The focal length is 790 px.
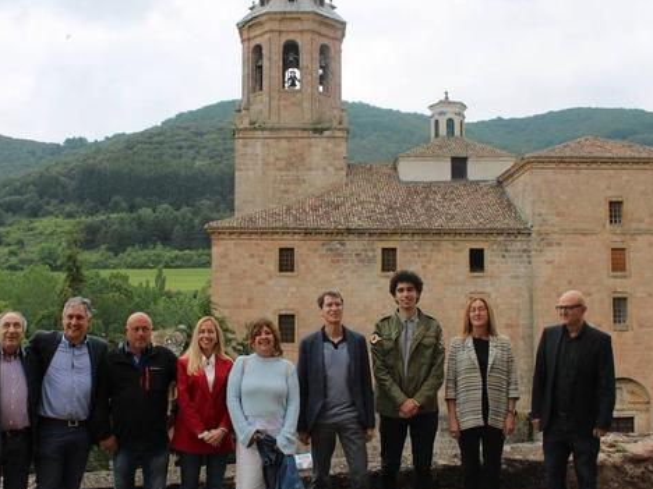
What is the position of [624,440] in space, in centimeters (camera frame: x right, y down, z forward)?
(233, 154, 645)

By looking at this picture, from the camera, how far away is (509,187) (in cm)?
2831

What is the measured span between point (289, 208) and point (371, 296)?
12.9ft

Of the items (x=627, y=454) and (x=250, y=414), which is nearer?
(x=250, y=414)

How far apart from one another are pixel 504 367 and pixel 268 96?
82.0ft

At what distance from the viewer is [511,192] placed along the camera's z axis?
92.3ft

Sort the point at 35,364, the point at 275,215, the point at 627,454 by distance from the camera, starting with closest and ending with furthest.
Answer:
1. the point at 35,364
2. the point at 627,454
3. the point at 275,215

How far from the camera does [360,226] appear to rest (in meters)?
25.3

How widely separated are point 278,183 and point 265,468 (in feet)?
81.4

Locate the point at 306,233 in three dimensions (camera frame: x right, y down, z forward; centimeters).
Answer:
(-66, -36, 2508)

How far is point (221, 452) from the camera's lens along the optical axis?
5007 millimetres

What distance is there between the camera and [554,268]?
26.0 metres

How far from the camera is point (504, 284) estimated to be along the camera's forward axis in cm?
2597

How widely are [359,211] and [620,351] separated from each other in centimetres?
932

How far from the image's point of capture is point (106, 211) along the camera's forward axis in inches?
2970

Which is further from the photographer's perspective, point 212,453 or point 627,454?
point 627,454

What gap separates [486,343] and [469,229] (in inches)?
807

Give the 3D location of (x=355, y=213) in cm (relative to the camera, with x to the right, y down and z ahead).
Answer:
(92, -101, 2601)

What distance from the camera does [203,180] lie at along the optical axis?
7671 centimetres

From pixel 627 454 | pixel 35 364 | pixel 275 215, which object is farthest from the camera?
pixel 275 215

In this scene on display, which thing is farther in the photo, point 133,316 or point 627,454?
point 627,454

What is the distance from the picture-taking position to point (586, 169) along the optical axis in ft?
86.2

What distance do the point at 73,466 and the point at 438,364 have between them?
2460 mm
